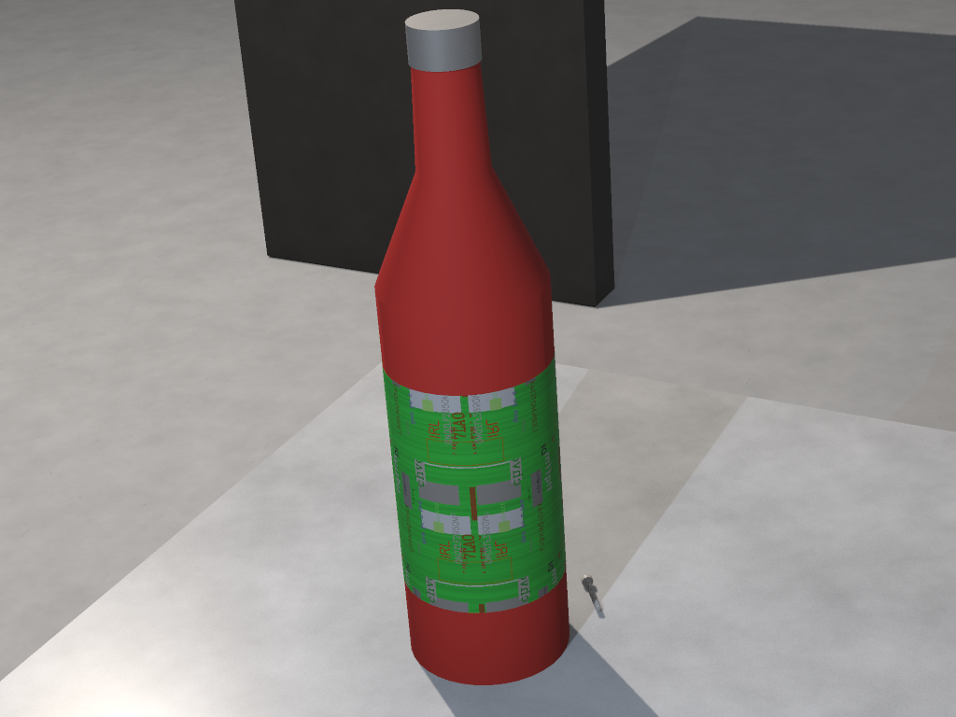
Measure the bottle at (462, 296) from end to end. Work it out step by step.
True span ≈ 30.6 cm
Edges: (446, 9), (486, 685)
Span in pixels = √((486 - 446)² + (685 - 9)²) = 677 px
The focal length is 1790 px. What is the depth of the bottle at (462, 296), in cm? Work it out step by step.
Depth = focal length · true span / span in pixels = 1790 · 30.6 / 677 = 80.9 cm
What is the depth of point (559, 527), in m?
0.81
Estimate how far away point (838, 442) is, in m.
1.00
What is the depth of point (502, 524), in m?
0.78
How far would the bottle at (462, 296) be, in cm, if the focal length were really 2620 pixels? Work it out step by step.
Depth = focal length · true span / span in pixels = 2620 · 30.6 / 677 = 118.4 cm
